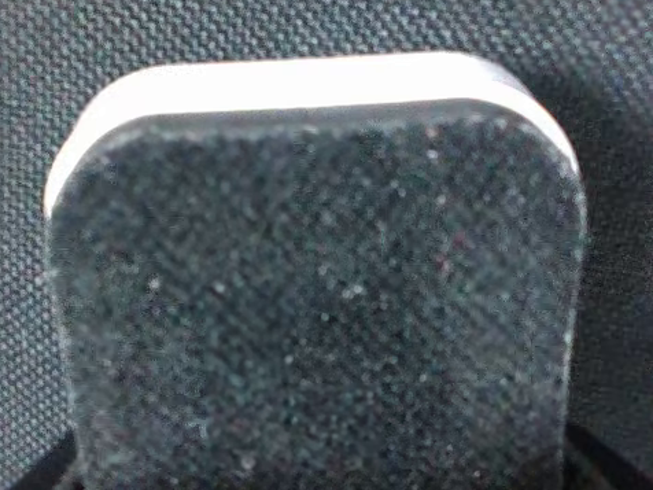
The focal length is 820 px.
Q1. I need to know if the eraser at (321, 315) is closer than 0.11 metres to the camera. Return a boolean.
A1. True

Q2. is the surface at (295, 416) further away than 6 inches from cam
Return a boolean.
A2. False

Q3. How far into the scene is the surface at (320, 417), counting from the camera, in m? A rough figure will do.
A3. 0.09 metres.

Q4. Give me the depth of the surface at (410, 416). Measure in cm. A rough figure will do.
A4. 10 centimetres.

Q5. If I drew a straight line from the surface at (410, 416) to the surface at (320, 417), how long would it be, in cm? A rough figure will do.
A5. 1 centimetre.

